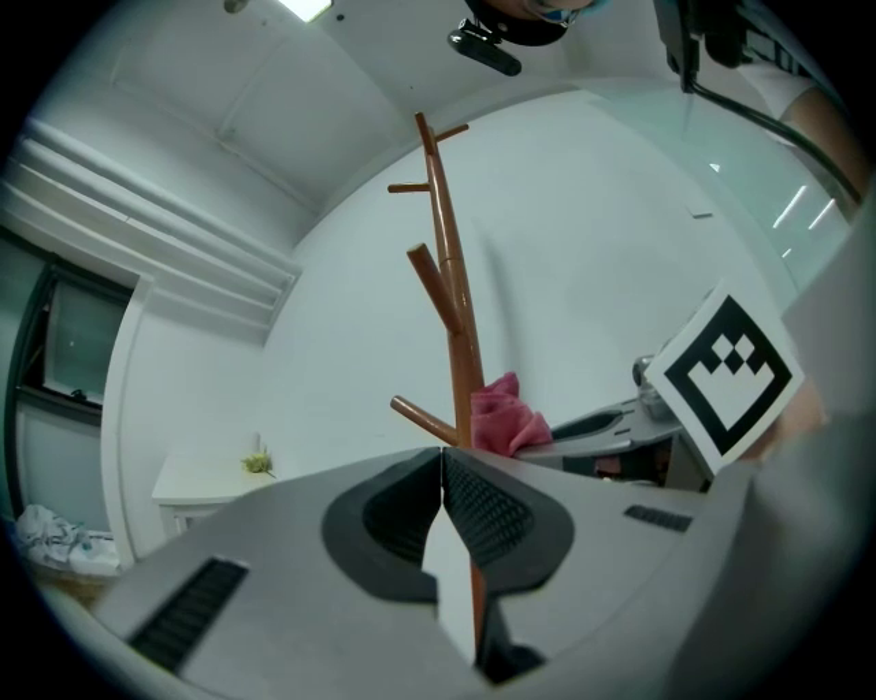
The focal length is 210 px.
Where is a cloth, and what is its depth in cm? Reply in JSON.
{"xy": [505, 413], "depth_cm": 16.1}
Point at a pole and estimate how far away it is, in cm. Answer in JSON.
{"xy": [452, 316], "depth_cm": 19.0}
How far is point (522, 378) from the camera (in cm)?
41.6
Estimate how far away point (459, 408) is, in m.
0.184
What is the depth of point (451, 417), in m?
0.471
